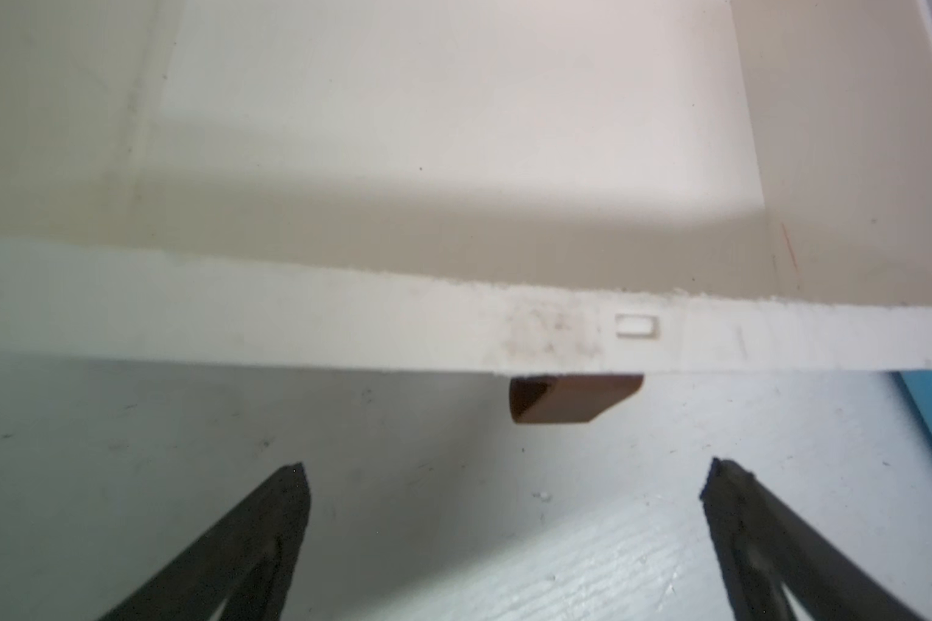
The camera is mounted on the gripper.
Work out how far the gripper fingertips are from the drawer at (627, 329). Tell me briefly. 4.9cm away.
